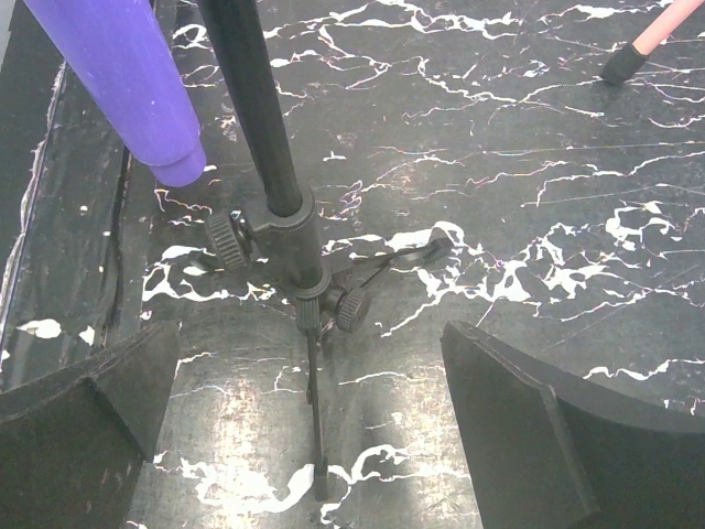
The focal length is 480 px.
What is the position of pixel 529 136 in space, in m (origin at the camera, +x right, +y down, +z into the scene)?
(0.126, -0.092, 0.352)

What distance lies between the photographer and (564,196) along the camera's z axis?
0.334 meters

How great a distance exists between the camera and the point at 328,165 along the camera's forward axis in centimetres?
34.5

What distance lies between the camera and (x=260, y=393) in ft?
0.940

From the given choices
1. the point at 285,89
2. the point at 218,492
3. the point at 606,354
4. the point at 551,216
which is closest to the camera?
the point at 218,492

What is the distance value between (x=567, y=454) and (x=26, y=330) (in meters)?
0.338

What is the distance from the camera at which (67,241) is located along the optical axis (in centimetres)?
32.7

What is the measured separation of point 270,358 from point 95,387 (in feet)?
0.665

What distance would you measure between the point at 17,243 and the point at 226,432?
20.6 cm

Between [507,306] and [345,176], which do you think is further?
[345,176]

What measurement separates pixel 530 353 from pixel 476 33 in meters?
0.254

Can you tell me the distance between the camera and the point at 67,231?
330 millimetres

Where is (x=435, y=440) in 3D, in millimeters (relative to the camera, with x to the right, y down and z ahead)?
(47, 101, 277)

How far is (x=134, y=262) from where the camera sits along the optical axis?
32.2 centimetres

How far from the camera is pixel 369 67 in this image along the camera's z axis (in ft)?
1.237

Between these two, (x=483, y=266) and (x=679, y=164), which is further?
(x=679, y=164)

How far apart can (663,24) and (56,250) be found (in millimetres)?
440

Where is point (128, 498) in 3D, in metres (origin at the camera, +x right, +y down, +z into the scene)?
(-0.054, 0.056, 0.110)

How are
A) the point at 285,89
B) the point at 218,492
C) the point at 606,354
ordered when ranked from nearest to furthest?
the point at 218,492, the point at 606,354, the point at 285,89

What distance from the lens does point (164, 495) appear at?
0.872ft

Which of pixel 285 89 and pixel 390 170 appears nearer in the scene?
pixel 390 170

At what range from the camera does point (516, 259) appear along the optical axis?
1.041 ft

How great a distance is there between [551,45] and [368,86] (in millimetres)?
146
